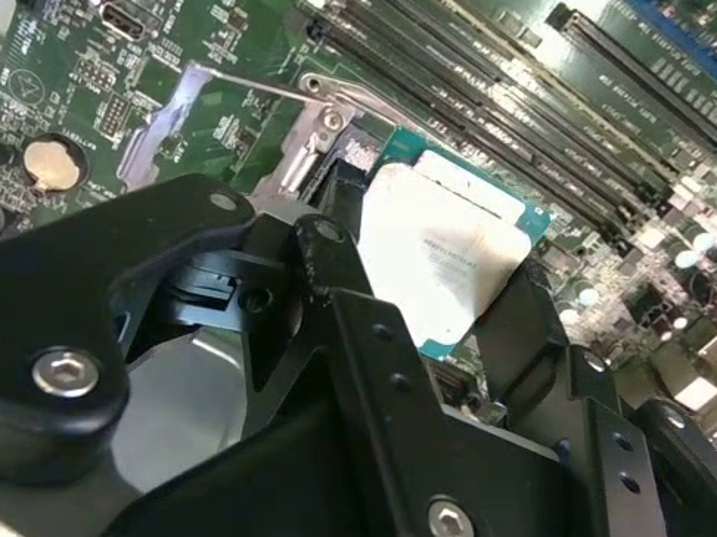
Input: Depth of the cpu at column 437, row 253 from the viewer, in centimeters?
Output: approximately 14 centimeters
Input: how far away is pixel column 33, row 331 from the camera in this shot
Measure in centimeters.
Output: approximately 7 centimeters
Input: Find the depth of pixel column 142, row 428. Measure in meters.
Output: approximately 0.21 meters
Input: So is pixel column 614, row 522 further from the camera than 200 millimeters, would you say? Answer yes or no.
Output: no
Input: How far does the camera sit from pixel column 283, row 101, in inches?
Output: approximately 8 inches
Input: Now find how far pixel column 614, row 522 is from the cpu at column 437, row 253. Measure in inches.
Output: approximately 3 inches
